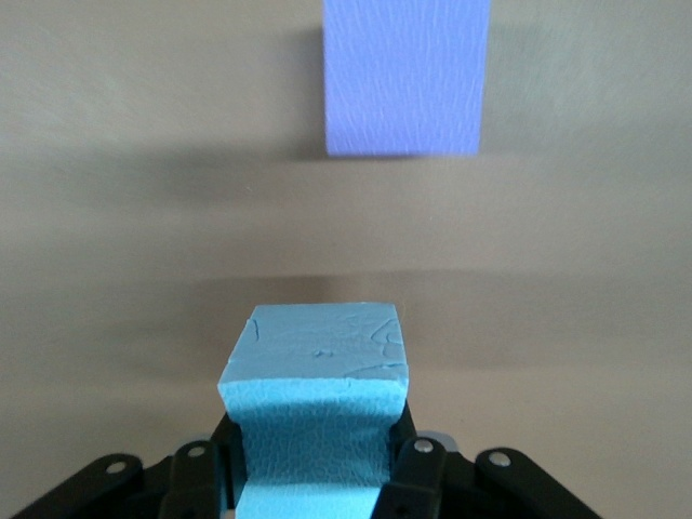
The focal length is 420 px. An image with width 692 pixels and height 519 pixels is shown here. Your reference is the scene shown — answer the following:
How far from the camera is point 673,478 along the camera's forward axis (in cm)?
27.6

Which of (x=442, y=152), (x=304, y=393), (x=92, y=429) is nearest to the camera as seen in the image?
(x=304, y=393)

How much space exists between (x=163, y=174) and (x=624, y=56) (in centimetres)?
23.5

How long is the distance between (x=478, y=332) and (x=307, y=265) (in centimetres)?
10.7

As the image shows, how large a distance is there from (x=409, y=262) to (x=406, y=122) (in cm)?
9.7

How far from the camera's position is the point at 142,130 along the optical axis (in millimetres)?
211

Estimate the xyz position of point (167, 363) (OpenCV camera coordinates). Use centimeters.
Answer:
(-11.1, 6.3, 25.5)

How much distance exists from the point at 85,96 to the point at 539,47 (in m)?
0.223

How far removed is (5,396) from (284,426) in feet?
0.793

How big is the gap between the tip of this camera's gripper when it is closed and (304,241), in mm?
97

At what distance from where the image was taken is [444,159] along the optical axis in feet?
0.703

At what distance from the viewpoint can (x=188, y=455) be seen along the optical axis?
113mm

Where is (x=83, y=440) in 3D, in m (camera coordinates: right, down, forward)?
(-0.175, 0.119, 0.274)

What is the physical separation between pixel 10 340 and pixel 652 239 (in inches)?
14.81

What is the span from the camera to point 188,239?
230 mm

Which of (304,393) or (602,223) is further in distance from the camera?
(602,223)

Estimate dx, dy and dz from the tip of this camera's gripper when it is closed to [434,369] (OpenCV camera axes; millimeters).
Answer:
(62, 6, 89)

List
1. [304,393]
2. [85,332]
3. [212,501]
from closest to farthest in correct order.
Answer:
[212,501]
[304,393]
[85,332]

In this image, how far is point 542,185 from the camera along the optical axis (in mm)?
218

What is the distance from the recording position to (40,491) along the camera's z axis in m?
0.287

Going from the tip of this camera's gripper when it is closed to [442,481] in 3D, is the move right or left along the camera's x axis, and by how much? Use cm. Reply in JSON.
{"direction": "right", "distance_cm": 3.4}

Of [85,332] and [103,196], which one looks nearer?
[103,196]

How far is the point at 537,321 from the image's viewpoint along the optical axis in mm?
242

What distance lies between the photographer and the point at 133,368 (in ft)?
0.839

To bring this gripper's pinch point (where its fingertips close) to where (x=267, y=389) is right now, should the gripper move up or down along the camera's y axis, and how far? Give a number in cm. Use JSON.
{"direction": "up", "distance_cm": 2.1}

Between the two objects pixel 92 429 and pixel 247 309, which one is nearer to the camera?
pixel 247 309

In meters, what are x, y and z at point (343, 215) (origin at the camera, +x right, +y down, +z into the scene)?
(-0.003, -0.024, 0.224)
